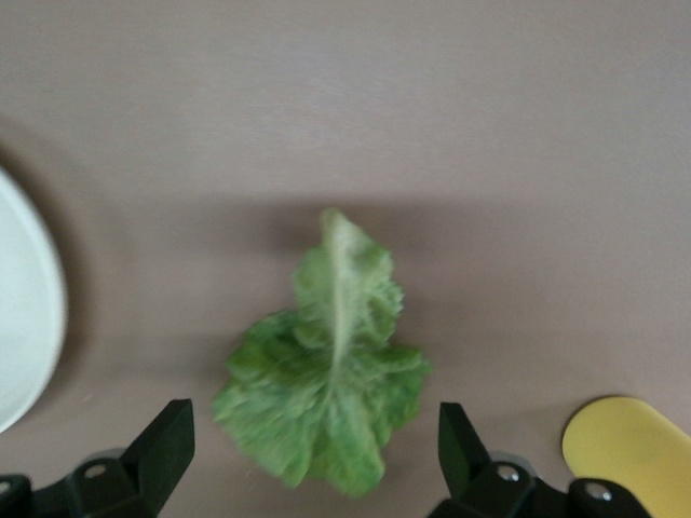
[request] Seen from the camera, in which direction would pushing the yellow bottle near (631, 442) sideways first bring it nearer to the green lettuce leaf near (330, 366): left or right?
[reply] left
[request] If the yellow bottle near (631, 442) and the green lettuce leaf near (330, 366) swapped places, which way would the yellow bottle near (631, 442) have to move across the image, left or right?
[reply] left
